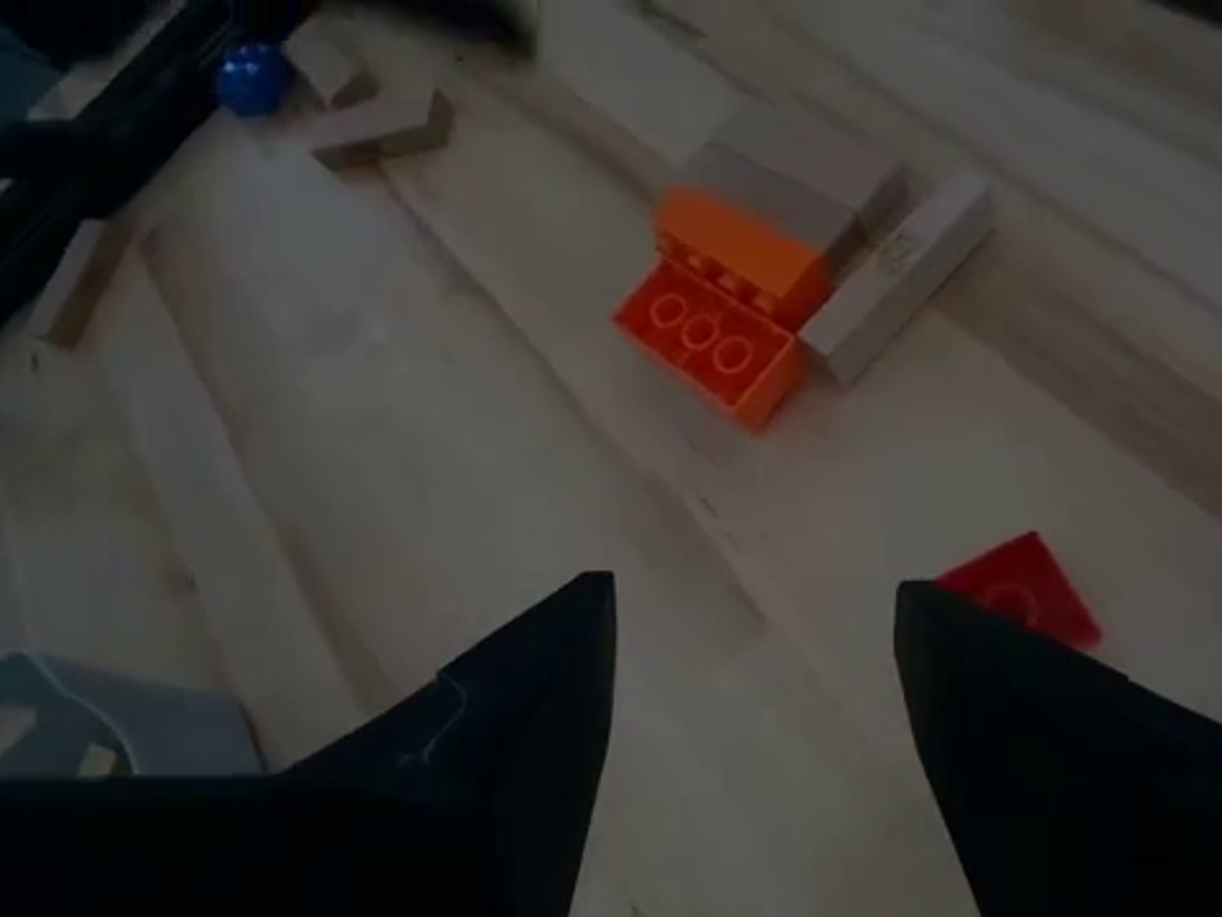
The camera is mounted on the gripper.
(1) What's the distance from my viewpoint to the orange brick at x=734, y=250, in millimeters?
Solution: 277
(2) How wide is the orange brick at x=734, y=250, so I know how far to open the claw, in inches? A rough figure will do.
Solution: 1
